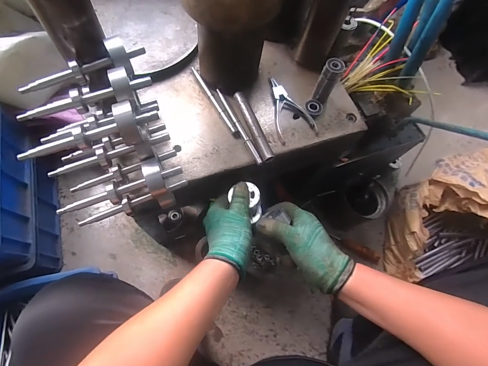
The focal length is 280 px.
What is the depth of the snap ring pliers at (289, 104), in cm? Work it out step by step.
Edge pixels: (269, 78), (316, 134)
True size parallel to the image plane ≈ 13.5 cm
Size in pixels = √((316 − 269)² + (134 − 78)²) = 73 px
Distance = focal length × true size / size in pixels = 280 × 13.5 / 73 = 51.8 cm
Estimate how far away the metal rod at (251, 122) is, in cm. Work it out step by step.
Edge pixels: (238, 92), (269, 161)
True size parallel to the image plane ≈ 13.2 cm
Size in pixels = √((269 − 238)² + (161 − 92)²) = 76 px
Distance = focal length × true size / size in pixels = 280 × 13.2 / 76 = 48.6 cm
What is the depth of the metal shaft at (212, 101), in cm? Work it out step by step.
Edge pixels: (191, 67), (238, 136)
True size parallel to the image plane ≈ 15.4 cm
Size in pixels = √((238 − 191)² + (136 − 67)²) = 83 px
Distance = focal length × true size / size in pixels = 280 × 15.4 / 83 = 52.0 cm
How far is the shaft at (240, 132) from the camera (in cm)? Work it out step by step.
Edge pixels: (216, 89), (261, 164)
True size parallel to the image plane ≈ 15.3 cm
Size in pixels = √((261 − 216)² + (164 − 89)²) = 87 px
Distance = focal length × true size / size in pixels = 280 × 15.3 / 87 = 49.2 cm
